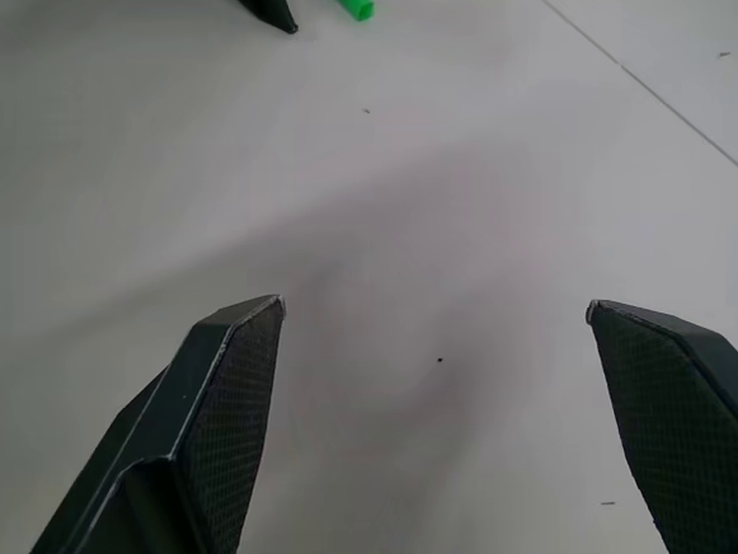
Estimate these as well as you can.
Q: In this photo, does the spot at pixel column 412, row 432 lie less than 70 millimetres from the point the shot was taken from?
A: no
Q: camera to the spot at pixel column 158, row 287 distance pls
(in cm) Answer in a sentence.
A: The spot at pixel column 158, row 287 has a depth from the camera of 15.7 centimetres.
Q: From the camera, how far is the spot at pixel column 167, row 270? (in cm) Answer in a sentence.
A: In camera coordinates, the spot at pixel column 167, row 270 has a depth of 16.0 centimetres.
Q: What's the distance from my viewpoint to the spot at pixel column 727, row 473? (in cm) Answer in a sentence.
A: The range from the camera to the spot at pixel column 727, row 473 is 6.2 centimetres.
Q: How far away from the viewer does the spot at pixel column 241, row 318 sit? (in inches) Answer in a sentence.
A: The estimated depth of the spot at pixel column 241, row 318 from the camera is 3.1 inches.
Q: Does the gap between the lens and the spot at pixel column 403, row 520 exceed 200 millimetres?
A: no
